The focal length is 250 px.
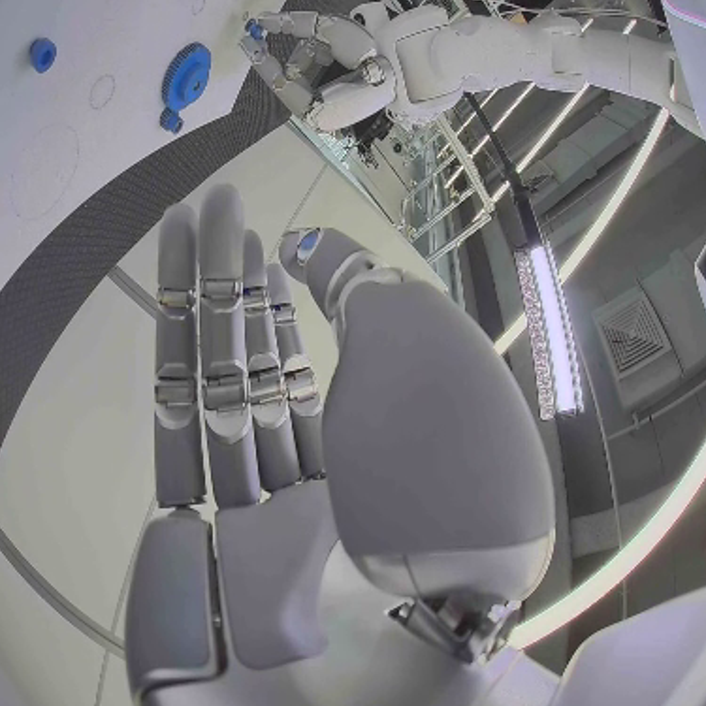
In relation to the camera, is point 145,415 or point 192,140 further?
point 145,415

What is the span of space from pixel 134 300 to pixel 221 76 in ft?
3.154

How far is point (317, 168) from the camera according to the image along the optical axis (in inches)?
41.86

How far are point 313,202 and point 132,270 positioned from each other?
851 millimetres

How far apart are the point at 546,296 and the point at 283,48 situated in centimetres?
69.1

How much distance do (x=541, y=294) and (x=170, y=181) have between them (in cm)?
77.8

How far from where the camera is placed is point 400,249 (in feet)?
3.954

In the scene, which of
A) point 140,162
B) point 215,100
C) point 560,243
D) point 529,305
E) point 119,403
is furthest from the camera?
point 560,243

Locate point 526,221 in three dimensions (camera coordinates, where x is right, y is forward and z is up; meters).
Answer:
(0.469, 0.551, 0.273)

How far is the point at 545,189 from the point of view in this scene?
195.8 cm

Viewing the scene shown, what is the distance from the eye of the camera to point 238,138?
16.53 inches

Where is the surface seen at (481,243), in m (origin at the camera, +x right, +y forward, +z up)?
(1.325, 2.315, 0.877)

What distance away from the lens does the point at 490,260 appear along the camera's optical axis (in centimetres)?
219.0

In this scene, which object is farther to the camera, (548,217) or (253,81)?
(548,217)

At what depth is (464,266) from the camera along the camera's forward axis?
2294 mm

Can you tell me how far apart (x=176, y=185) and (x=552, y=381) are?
0.800m

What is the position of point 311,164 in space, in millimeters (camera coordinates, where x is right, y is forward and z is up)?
(-194, 1052, 710)

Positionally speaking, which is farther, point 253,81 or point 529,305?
point 529,305

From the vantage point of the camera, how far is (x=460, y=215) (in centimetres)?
249.7

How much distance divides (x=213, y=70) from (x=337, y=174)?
0.954 metres

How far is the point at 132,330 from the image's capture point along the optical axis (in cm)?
80.7

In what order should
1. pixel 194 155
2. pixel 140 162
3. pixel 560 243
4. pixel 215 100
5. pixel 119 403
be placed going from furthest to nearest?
pixel 560 243 > pixel 119 403 > pixel 194 155 > pixel 215 100 > pixel 140 162

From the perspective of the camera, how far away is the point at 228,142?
391 millimetres
